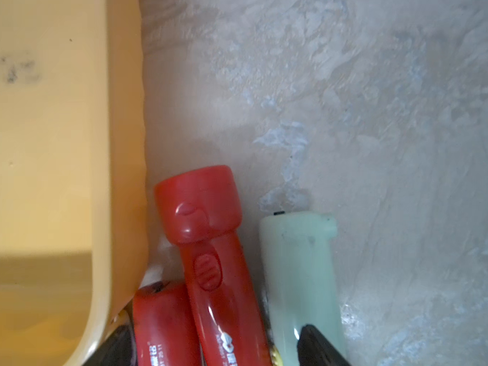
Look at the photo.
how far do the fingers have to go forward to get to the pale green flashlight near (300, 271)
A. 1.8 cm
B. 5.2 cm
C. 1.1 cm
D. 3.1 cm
D
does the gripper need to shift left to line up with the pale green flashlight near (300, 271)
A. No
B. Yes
A
